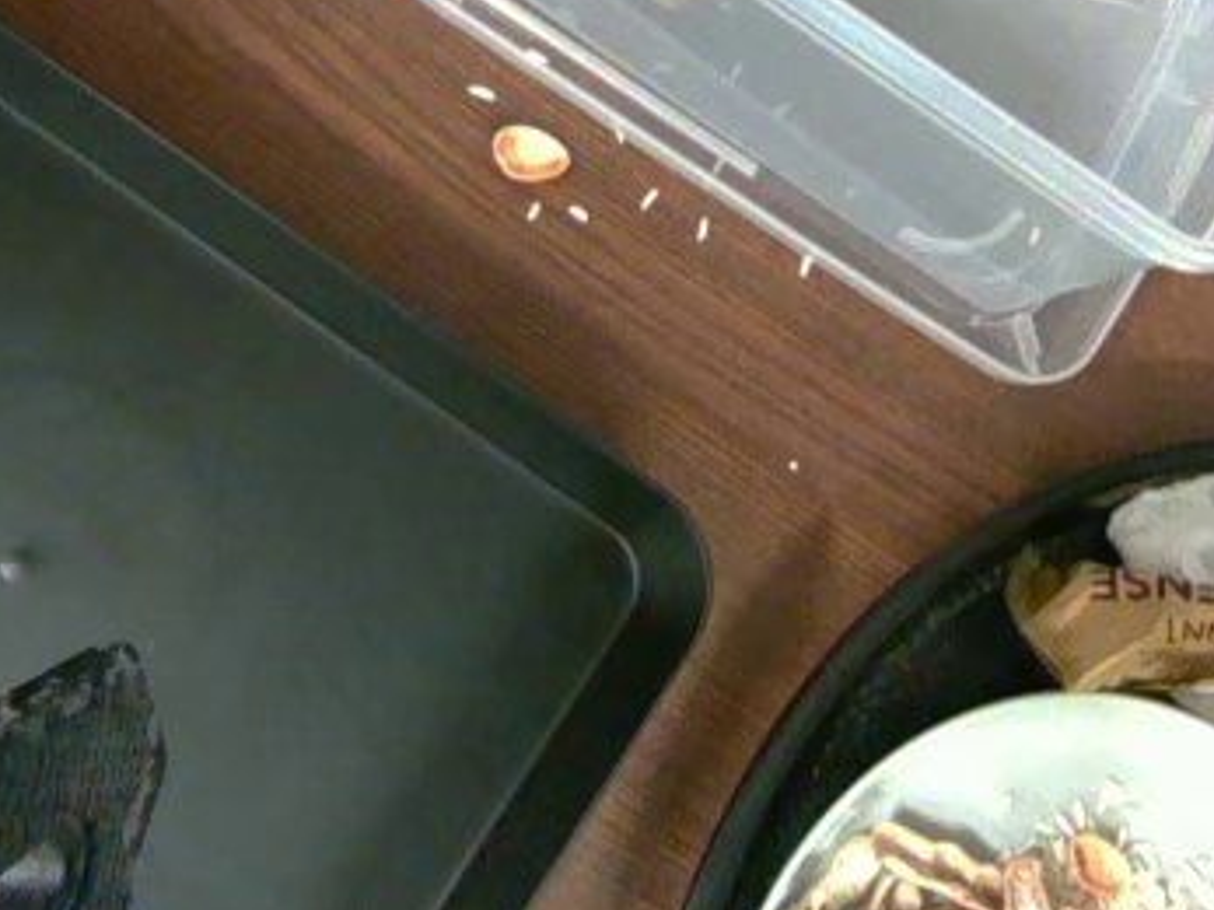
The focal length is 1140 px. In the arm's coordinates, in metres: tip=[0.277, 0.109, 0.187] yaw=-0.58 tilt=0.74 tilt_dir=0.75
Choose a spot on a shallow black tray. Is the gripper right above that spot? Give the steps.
Shallow black tray: at (935, 659)
Where the gripper would land: (543, 635)
Gap right in the image ≈ 0.103 m
Gap up in the image ≈ -0.006 m
Image right, in the arm's axes = (cos(yaw), sin(yaw)) = (cos(-0.58), sin(-0.58)) = (0.836, -0.548)
Image up, in the arm's axes = (-sin(yaw), cos(yaw)) = (0.548, 0.836)
Move = gap right · image right + gap up · image up = 0.103 · (0.836, -0.548) + (-0.006) · (0.548, 0.836) = (0.083, -0.061) m
Target = tip + move = (0.277, 0.109) + (0.083, -0.061) = (0.360, 0.048) m
Distance to move = √(0.083² + (-0.061)²) = 0.103 m
Lined up (within 0.02 m)? 0.103 ≥ 0.02, so no
